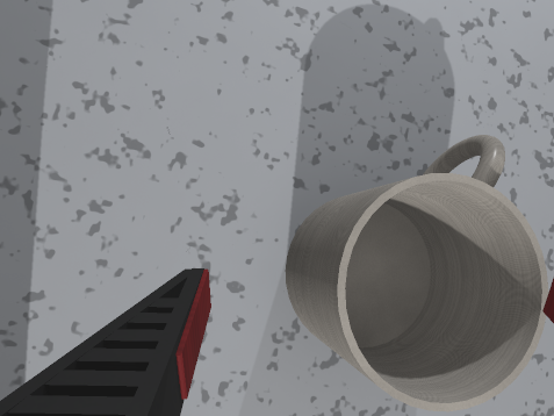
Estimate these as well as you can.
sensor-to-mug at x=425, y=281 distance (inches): 9.4
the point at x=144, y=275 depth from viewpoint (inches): 8.3
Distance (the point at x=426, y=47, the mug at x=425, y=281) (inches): 5.7
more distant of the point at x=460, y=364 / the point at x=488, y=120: point at x=488, y=120
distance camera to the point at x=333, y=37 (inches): 9.5
